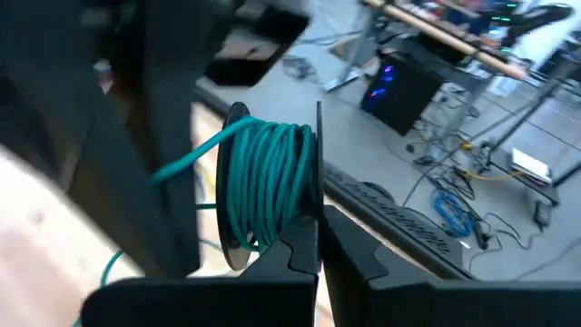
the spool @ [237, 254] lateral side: left
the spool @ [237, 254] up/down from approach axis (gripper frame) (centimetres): down 2
